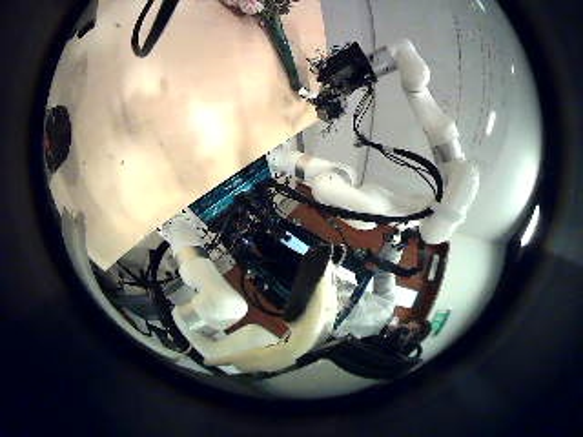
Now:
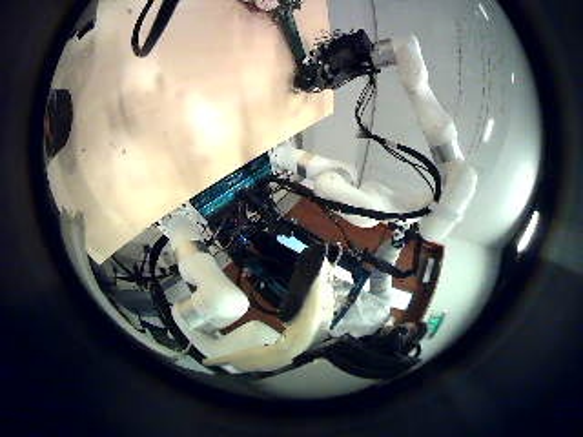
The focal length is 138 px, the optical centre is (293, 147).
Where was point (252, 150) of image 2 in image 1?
[250, 153]
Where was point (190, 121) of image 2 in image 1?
[186, 127]
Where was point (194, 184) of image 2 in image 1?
[193, 190]
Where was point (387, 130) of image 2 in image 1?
[387, 129]
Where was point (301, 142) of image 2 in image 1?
[301, 142]
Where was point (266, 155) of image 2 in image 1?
[264, 158]
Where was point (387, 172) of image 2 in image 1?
[388, 170]
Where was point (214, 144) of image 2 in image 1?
[211, 149]
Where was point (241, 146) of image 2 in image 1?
[240, 149]
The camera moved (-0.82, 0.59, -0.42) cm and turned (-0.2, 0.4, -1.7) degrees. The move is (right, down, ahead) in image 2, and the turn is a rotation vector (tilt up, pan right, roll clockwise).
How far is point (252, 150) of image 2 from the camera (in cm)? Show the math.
Match in image 1: (250, 153)
Lens distortion: small
Without the rotation = (250, 153) rotated by (0.2, -0.4, 1.7) degrees = (249, 151)
Parallax in x = 249 - 252 = -3 px, too small to triangulate
Estimated depth: about 41.6 cm
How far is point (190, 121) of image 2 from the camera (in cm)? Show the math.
Match in image 1: (186, 127)
Lens distortion: too large to triangulate
Estimated depth: about 25.9 cm
